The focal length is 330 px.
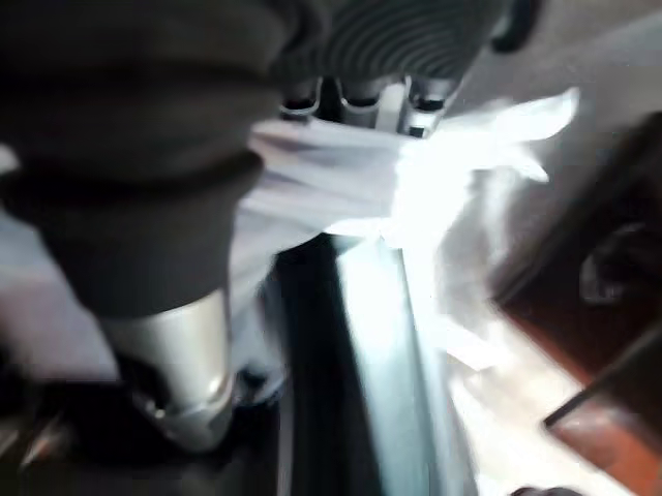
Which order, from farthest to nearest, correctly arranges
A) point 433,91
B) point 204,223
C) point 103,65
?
point 433,91 > point 204,223 > point 103,65

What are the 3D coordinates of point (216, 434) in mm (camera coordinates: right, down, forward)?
(-29, 51, 97)

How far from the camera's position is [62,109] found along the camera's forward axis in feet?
0.140

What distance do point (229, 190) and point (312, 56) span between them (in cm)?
3.5

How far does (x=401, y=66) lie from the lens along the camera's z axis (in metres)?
0.075

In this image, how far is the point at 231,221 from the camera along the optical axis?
6.8cm

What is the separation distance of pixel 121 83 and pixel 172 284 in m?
0.036

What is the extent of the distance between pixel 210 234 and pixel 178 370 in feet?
0.120

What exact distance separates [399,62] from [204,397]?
0.312 feet

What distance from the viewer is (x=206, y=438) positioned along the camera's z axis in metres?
0.095

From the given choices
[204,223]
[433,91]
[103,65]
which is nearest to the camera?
[103,65]

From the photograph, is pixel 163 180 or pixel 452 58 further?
pixel 452 58

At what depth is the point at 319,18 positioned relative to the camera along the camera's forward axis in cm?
6.0

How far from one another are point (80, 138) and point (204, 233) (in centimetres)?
2.4

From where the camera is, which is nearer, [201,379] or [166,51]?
[166,51]

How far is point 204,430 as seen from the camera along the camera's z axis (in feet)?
0.302

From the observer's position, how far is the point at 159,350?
74mm

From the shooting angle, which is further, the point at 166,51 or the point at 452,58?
the point at 452,58

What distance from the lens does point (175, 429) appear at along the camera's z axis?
8.9cm

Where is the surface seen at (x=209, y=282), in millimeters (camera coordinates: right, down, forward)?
(-23, 4, 71)

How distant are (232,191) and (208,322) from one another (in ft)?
0.107

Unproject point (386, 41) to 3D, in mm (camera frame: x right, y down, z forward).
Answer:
(15, -46, 68)

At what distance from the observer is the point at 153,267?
2.41 inches
